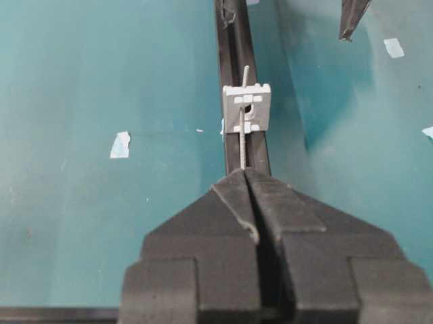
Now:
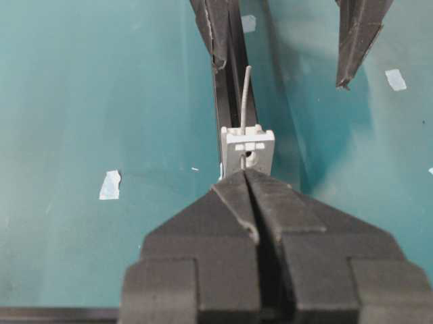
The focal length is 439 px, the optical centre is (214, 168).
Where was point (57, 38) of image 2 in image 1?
[69, 12]
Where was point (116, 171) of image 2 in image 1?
[125, 132]
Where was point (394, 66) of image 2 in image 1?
[393, 35]
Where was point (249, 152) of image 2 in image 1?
[248, 106]
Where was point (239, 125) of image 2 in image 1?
[240, 85]
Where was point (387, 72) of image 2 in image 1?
[386, 41]
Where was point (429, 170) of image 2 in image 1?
[423, 131]
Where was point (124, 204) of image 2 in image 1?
[134, 163]
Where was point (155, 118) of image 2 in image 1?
[163, 84]
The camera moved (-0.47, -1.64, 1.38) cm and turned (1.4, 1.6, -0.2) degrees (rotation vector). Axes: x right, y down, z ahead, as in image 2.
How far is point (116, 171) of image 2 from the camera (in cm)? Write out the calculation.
Match in image 1: (125, 132)
Lens distortion: small
Without the rotation = (125, 132) rotated by (-1.4, -1.6, 0.2) degrees = (112, 142)
Disparity in y = 142 - 171 = -29 px
Pixels from centre = 142 - 168 = -26 px
Depth = (focal length * move down - pixels from centre * move ahead) / disparity = (439 * (-1.64) - (-26) * 1.38) / (-29) = (-719.96 - (-35.88)) / (-29) = -684.08 / (-29) = 23.6 cm
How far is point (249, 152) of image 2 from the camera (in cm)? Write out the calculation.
Match in image 1: (248, 106)
Lens distortion: small
Without the rotation = (248, 106) rotated by (-1.4, -1.6, 0.2) degrees = (236, 117)
Disparity in y = 117 - 152 = -35 px
Pixels from centre = 117 - 168 = -51 px
Depth = (focal length * move down - pixels from centre * move ahead) / disparity = (439 * (-1.64) - (-51) * 1.38) / (-35) = (-719.96 - (-70.38)) / (-35) = -649.58 / (-35) = 18.6 cm
